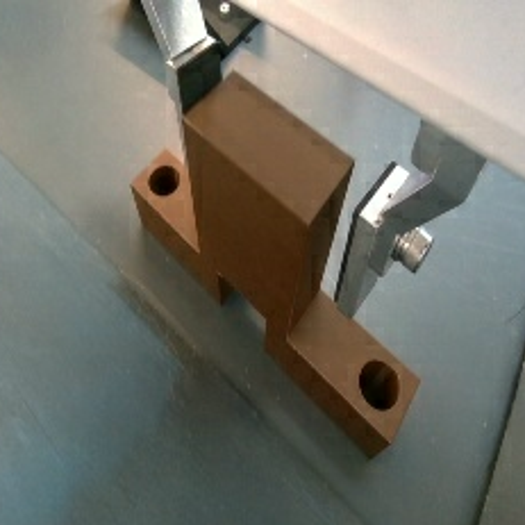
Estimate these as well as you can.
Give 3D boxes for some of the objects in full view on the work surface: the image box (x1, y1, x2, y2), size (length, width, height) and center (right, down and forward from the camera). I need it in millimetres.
- brown plastic block: [132, 75, 418, 457]; [173, 31, 99]; [-1, -2, 173] mm

